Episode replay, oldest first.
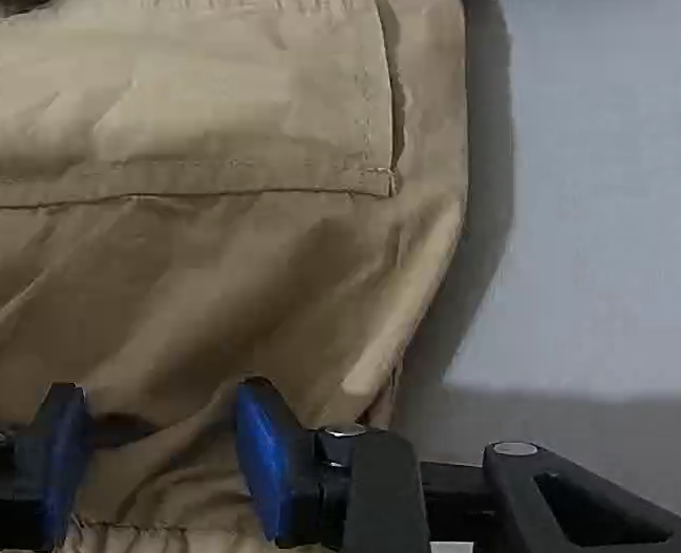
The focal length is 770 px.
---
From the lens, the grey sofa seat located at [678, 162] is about 23.0 cm away.
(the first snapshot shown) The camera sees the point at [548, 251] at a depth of 21.9 cm.
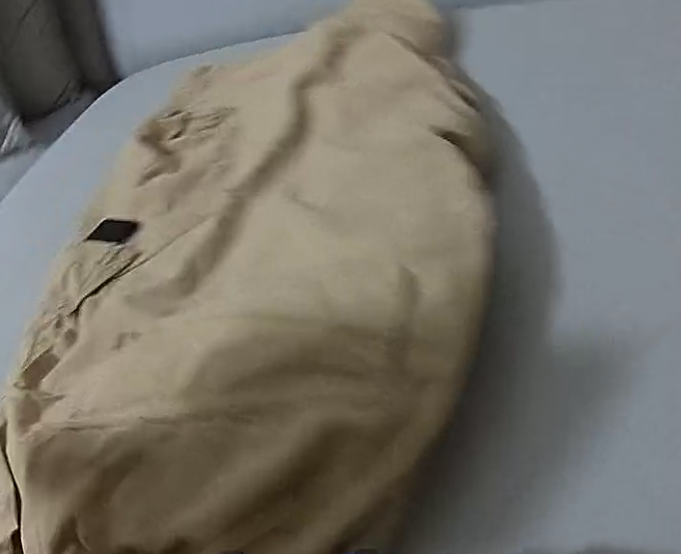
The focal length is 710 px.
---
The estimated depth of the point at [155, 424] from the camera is 24.2 cm.
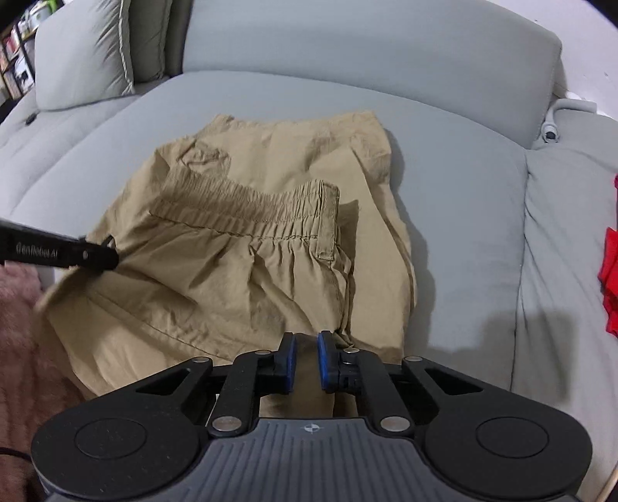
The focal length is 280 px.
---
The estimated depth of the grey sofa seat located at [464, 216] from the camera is 25.2 cm.
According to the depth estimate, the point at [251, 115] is 37.3 cm from the camera.
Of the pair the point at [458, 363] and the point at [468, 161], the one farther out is the point at [468, 161].
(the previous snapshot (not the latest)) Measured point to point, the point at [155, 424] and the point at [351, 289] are 9.0 cm apart.
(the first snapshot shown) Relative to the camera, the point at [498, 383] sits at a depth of 20.0 cm.
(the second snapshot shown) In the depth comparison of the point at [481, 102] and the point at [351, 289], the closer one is the point at [351, 289].
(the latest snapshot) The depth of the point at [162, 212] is 17.3 cm.
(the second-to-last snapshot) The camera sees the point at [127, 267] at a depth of 40.6 cm.
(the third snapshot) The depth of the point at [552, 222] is 25.0 cm.
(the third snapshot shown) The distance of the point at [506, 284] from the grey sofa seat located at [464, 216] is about 7.9 cm.
